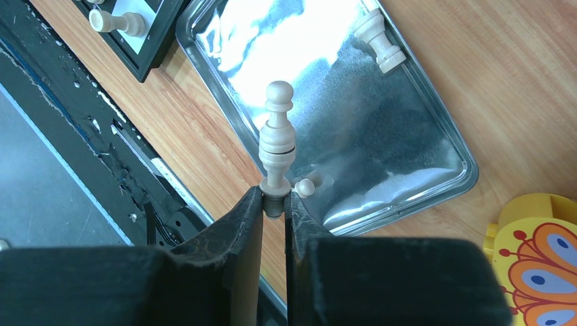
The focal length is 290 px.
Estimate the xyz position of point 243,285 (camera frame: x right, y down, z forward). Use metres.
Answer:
(-0.011, 0.033, 0.078)

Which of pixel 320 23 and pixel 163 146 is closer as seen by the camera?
pixel 320 23

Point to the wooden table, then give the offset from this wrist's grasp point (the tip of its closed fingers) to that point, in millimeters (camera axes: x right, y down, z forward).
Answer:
(510, 81), offset (119, -58, -3)

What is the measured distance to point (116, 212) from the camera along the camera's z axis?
0.32 metres

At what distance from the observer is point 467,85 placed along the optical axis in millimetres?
154

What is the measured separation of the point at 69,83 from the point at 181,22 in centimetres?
18.3

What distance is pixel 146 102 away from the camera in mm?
259

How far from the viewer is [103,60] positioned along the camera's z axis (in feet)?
0.88

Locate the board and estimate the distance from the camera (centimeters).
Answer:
[146, 47], 21.4 centimeters

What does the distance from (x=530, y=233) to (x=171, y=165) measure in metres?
0.26

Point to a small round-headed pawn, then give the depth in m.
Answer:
(305, 187), 0.197 m

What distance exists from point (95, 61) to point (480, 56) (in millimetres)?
308

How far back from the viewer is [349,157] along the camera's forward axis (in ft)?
0.63

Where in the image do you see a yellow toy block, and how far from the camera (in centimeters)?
[537,251], 13.2 centimeters

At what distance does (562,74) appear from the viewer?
0.449ft

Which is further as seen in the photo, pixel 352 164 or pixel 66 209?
pixel 66 209

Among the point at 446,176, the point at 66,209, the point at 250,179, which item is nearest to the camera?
the point at 446,176

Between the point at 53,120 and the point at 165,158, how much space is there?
16.6 centimetres

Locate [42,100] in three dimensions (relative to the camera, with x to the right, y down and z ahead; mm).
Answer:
(-271, -68, 322)

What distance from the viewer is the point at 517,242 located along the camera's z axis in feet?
0.44

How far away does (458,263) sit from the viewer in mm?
33
